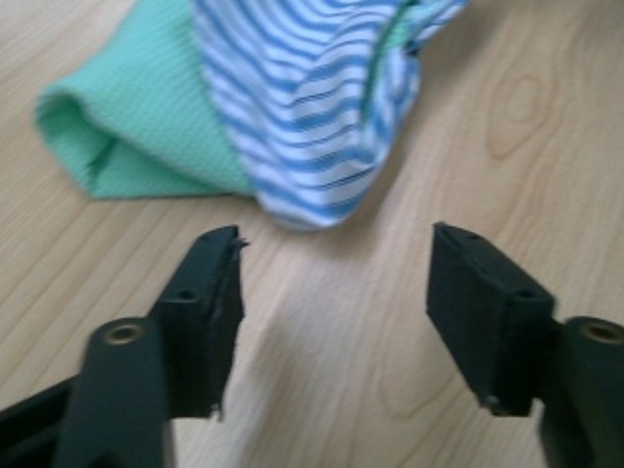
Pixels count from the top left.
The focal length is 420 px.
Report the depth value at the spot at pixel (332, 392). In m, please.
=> 0.126 metres
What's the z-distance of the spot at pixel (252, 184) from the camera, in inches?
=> 5.7 inches
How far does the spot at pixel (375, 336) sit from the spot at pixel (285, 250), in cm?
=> 4.1 centimetres
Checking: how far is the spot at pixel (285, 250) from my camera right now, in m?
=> 0.147 metres
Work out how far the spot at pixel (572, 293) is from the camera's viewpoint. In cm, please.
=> 13.6 centimetres
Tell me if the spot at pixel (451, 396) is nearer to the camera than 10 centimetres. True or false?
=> False
